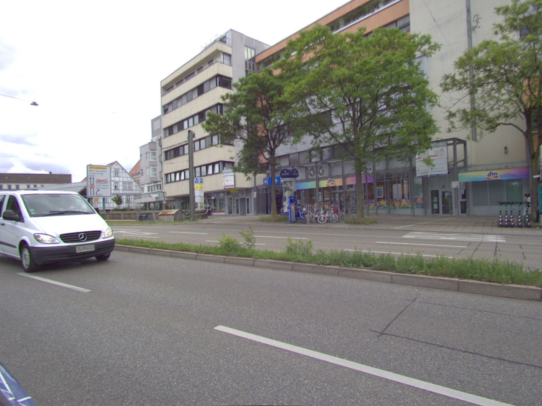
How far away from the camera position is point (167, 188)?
56.4 metres

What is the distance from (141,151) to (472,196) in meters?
58.8

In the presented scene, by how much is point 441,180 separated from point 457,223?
27.3 feet

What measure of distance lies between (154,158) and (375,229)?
5375 centimetres

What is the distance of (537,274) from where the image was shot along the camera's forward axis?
5.10 meters

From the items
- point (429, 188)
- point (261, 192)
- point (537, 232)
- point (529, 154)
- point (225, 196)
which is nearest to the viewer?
point (537, 232)

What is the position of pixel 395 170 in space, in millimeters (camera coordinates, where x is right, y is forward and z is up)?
(11265, 30965, 2929)

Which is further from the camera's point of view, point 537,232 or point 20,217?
point 537,232

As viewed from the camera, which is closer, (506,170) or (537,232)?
(537,232)

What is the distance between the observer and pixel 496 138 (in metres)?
28.2

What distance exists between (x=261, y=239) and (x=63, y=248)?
8.57 meters

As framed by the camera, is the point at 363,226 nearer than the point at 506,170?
Yes

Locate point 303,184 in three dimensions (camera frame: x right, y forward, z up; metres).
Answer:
(3.78, 39.89, 2.15)

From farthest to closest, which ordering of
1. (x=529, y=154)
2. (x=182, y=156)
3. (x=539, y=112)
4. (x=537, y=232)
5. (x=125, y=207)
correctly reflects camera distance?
(x=125, y=207), (x=182, y=156), (x=529, y=154), (x=539, y=112), (x=537, y=232)

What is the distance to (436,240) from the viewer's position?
14.5m

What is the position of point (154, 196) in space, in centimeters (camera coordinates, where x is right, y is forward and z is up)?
(-2137, 6167, 114)

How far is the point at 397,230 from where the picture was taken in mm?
18362

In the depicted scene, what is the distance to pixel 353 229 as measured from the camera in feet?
64.6

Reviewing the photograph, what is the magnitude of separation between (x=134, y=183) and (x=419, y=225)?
67.6 m

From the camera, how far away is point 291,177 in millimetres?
29127

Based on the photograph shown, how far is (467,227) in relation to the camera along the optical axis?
18.6 m

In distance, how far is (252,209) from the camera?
43.5 m

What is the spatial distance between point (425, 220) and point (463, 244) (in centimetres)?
1289
